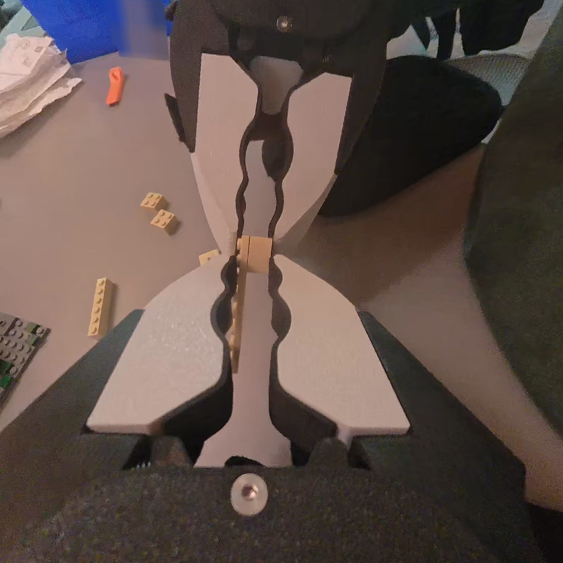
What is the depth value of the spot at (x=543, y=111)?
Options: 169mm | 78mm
169mm
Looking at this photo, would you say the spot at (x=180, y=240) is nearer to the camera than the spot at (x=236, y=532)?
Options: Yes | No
No
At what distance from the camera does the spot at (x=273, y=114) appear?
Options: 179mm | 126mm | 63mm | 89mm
179mm
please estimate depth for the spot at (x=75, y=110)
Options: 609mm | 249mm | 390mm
390mm
